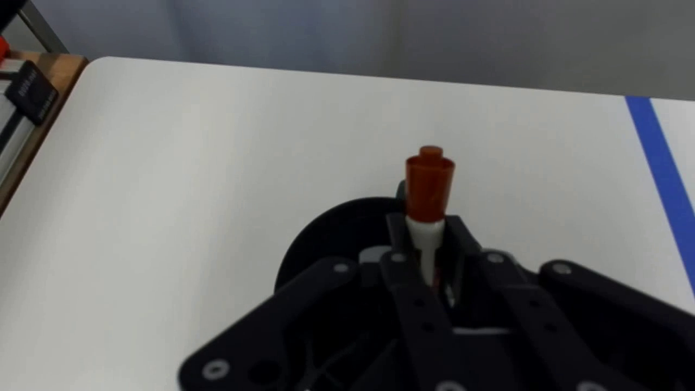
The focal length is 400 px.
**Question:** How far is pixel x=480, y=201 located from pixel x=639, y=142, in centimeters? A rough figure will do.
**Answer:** 16 centimeters

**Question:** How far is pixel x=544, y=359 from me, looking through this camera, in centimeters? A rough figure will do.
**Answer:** 8 centimeters

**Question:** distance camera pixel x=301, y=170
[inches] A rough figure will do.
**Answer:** 12 inches

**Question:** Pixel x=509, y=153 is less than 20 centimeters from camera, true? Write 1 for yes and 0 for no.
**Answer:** 0

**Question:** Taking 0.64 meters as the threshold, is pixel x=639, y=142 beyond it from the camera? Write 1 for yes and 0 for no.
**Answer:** 0

